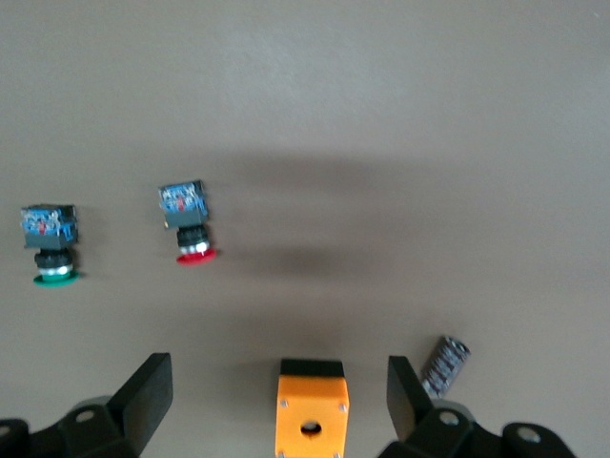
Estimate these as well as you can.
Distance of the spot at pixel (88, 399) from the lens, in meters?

around 0.437m

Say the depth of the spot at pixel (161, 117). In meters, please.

around 0.342m

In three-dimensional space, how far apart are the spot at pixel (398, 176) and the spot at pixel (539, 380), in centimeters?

around 30.8cm

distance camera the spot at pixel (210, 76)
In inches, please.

around 13.1in

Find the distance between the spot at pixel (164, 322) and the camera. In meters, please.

around 0.407m

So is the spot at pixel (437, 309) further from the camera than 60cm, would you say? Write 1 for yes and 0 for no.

0

